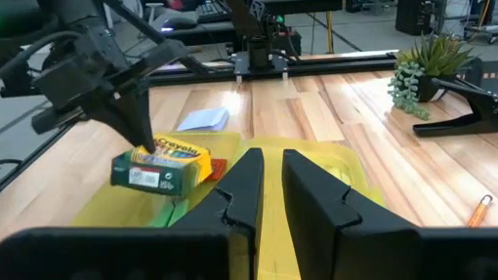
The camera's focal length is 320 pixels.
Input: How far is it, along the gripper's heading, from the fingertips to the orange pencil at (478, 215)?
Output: Approximately 18.2 cm.
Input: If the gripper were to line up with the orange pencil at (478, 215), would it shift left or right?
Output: Right.
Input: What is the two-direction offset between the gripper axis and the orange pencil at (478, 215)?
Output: Right: 24.4 cm, down: 17.6 cm.
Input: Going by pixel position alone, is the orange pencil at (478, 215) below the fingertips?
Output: Yes.
